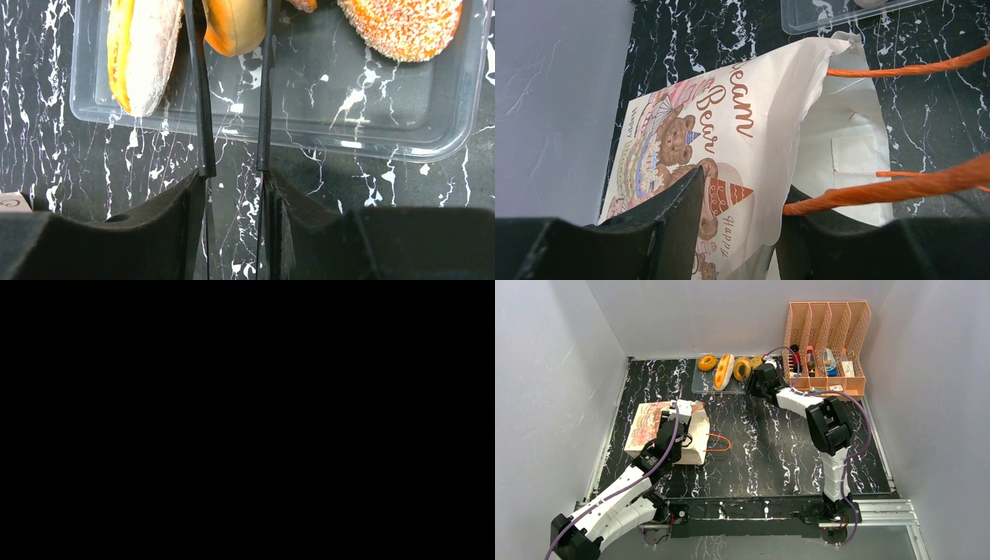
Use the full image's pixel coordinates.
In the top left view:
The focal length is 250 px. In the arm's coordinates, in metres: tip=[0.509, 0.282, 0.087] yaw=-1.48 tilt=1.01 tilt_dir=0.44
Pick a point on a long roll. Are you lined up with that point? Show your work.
Long roll: at (143, 52)
Where the gripper would land if it went straight down: (274, 166)
Error right in the picture: about -0.085 m
Error up in the picture: about 0.091 m
Picture right, in the arm's axes = (cos(yaw), sin(yaw)) = (cos(-1.48), sin(-1.48)) = (0.091, -0.996)
Picture up, in the arm's axes = (-sin(yaw), cos(yaw)) = (0.996, 0.091)
Move = error right * picture right + error up * picture up = -0.085 * (0.091, -0.996) + 0.091 * (0.996, 0.091) = (0.083, 0.093) m
Goal = tip + move = (0.509, 0.282) + (0.083, 0.093) = (0.592, 0.375) m
Distance to move = sqrt(0.083^2 + 0.093^2) = 0.125 m
Lined up (within 0.02 m)? 0.125 >= 0.02, so no
